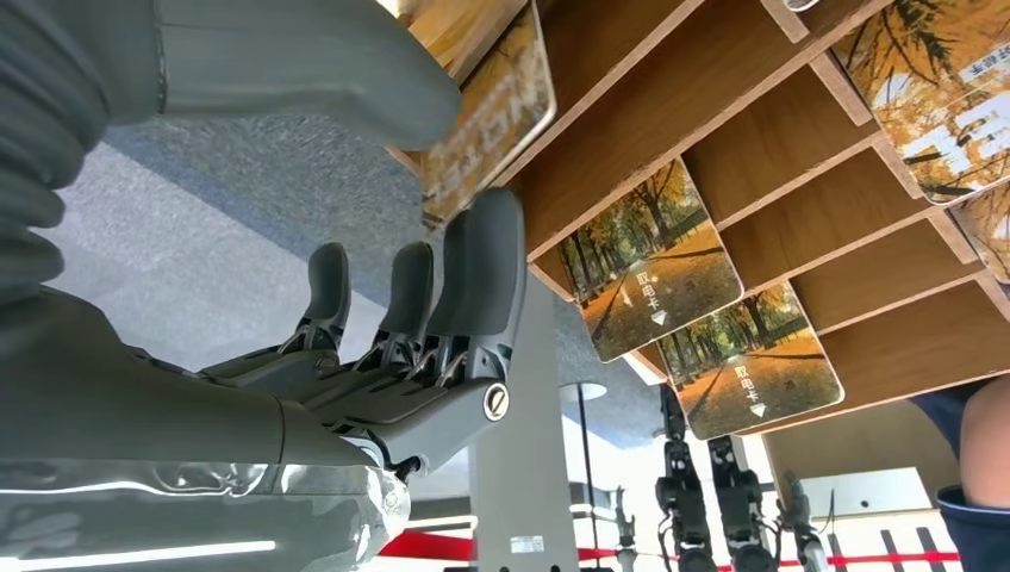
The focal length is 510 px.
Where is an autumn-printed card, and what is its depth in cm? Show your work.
Pixel: (647, 259)
Edges: (575, 293), (714, 226)
Size in pixels = √((714 − 575)² + (293 − 226)²) = 154 px
True size ≈ 4.9 cm
Depth = focal length × true size ÷ size in pixels = 510 × 4.9 ÷ 154 = 16.2 cm
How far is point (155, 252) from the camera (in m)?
1.629
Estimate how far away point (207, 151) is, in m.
1.325
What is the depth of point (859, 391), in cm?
16.8
